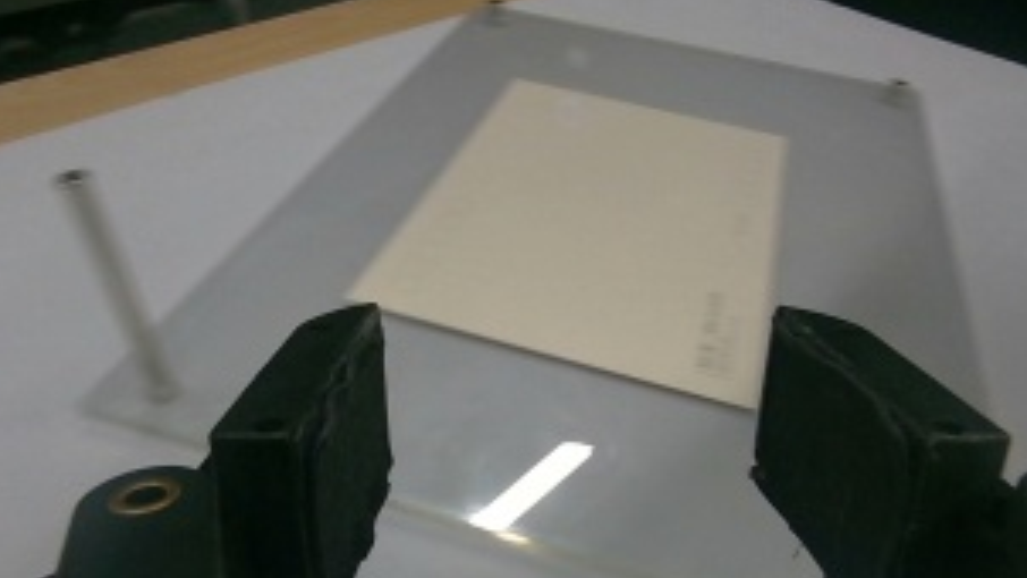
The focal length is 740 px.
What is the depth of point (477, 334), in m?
0.23
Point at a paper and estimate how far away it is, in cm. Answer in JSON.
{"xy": [583, 246], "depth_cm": 27.0}
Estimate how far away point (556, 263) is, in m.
0.26
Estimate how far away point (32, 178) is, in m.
0.27
